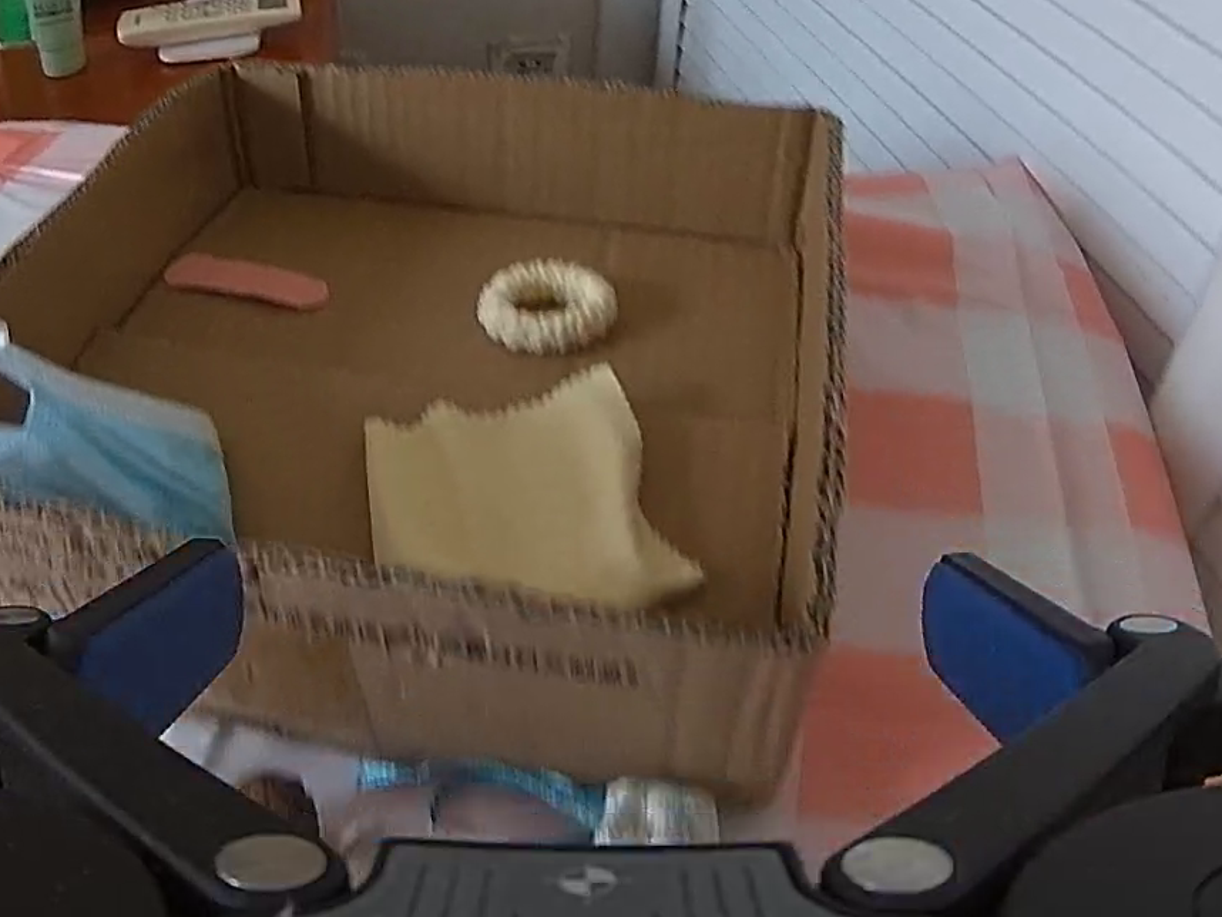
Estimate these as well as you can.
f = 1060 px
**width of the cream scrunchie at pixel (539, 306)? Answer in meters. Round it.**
0.05 m

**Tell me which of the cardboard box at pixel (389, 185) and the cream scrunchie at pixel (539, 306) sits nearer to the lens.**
The cream scrunchie

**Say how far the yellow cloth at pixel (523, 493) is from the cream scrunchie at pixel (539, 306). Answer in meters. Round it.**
0.10 m

